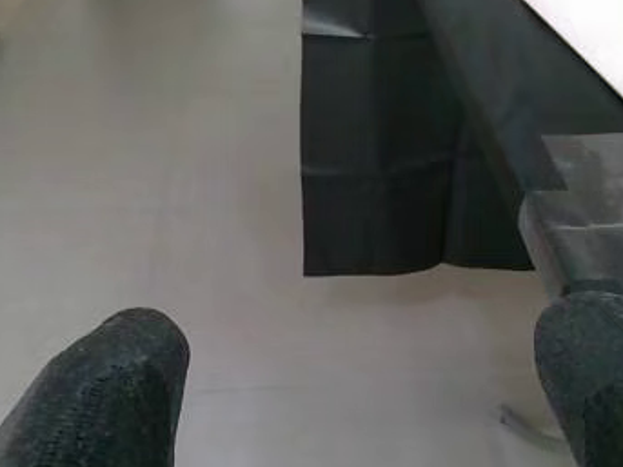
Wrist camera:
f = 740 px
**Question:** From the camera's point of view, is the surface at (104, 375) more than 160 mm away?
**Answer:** no

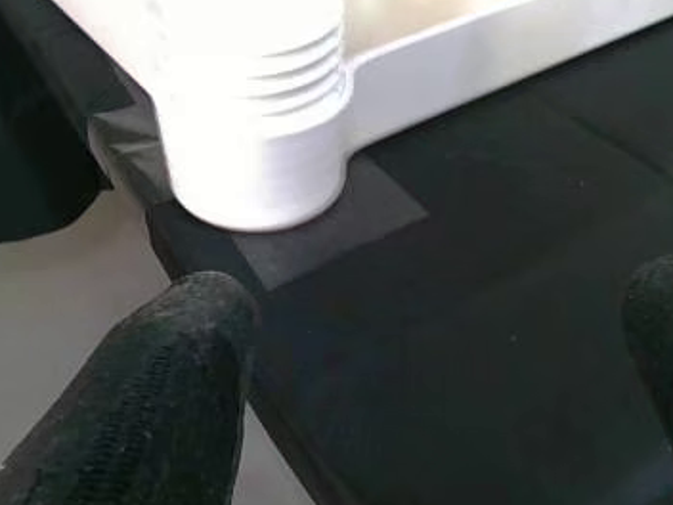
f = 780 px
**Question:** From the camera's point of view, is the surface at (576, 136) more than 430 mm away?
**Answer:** no

